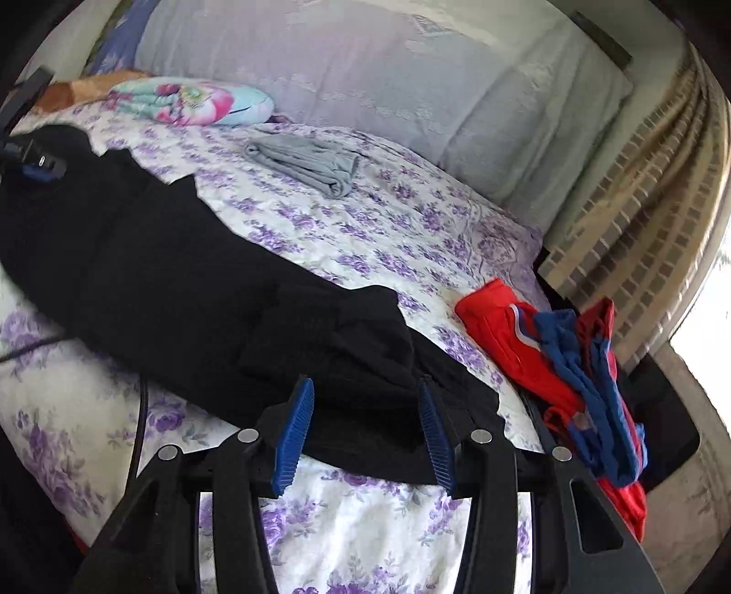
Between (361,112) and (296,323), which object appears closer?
(296,323)

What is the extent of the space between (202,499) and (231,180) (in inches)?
16.00

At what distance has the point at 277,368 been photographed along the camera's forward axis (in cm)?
14.1

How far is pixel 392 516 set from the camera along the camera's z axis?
0.117m

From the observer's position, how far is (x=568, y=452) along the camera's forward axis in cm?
6.1

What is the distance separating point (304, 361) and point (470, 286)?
1.404ft

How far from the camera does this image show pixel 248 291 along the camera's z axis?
0.592 feet

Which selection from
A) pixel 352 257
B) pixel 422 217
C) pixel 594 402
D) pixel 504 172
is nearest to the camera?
pixel 594 402

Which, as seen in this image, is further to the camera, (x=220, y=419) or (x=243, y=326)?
(x=243, y=326)

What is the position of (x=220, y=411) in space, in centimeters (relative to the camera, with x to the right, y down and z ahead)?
(-7.1, 4.8, 11.7)

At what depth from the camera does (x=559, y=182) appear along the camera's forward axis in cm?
73.3

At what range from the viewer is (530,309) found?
363 millimetres

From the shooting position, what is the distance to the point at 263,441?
7.3 centimetres

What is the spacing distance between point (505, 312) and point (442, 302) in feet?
0.282

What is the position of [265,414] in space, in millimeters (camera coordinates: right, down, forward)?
(-35, 35, 87)

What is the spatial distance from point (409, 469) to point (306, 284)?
14.9 centimetres

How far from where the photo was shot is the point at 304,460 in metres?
0.124
